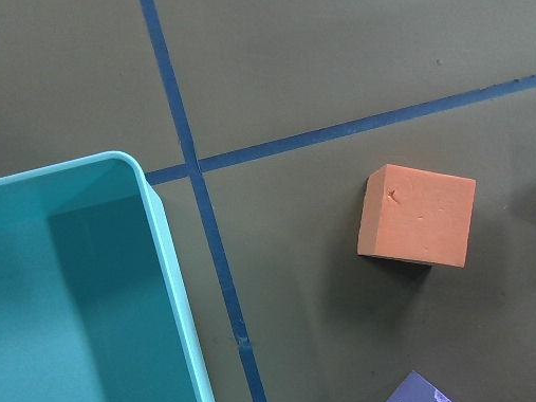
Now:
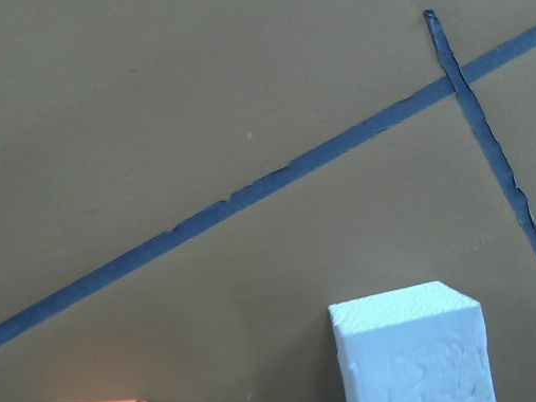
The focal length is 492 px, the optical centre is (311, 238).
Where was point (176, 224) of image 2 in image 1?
[486, 86]
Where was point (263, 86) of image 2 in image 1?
out of view
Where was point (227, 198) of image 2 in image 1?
[520, 79]
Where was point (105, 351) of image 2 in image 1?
[426, 153]
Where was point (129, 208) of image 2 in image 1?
[461, 69]
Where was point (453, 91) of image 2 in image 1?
out of view
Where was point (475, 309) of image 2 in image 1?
out of view
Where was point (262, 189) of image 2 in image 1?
out of view
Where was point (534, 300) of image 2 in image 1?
out of view
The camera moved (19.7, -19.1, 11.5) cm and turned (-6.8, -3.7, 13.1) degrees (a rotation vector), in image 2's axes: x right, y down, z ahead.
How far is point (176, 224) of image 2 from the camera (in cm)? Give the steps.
Match in image 1: (486, 86)
Lens distortion: small
Without the rotation = (486, 86) rotated by (6.8, 3.7, -13.1) degrees = (483, -28)
Disparity in x = 483 - 176 = 307 px
Pixels from centre = 483 - 311 = 172 px
Depth = (focal length × move right - pixels from centre × move ahead) / disparity = (492 × 19.7 - 172 × 11.5) / 307 = (9692.4 - 1978) / 307 = 7714.4 / 307 = 25.1 cm
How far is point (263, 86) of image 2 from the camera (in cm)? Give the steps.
Match in image 1: out of view, so can't triangulate
Estimated depth ≈ 24.9 cm
